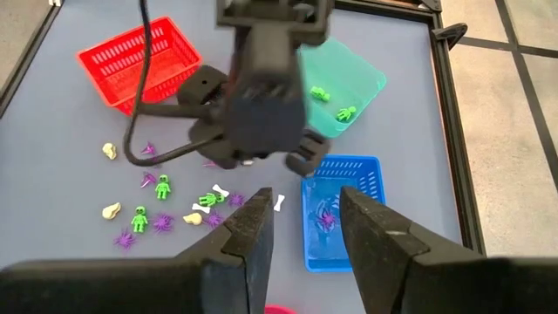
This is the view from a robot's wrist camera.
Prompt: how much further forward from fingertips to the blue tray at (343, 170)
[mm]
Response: About 298 mm.

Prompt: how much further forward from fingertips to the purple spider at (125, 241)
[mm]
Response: About 217 mm.

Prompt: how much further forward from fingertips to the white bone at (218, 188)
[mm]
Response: About 278 mm.

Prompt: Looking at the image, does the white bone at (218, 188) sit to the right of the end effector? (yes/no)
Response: No.

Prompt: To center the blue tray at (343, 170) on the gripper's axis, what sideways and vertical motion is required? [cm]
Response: 8.8 cm right / 11.6 cm down.

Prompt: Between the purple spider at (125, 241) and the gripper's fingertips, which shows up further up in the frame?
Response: The gripper's fingertips.

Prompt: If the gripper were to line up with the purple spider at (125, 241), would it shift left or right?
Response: Left.

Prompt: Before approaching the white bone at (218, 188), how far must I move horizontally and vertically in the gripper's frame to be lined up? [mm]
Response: 98 mm left / 137 mm down.

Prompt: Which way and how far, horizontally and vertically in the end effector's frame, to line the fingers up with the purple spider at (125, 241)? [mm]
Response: 215 mm left / 183 mm down.

